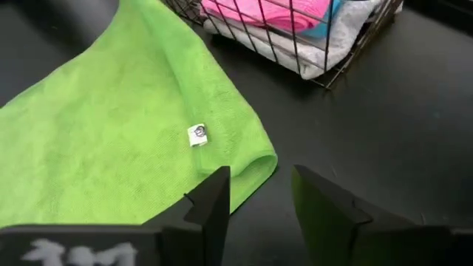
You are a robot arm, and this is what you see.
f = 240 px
The lateral move that lines the hand up with the small white tag seen at [196, 131] is 5.0 cm to the left.
For alignment with the green cloth seen at [100, 163], the direction of travel is left.
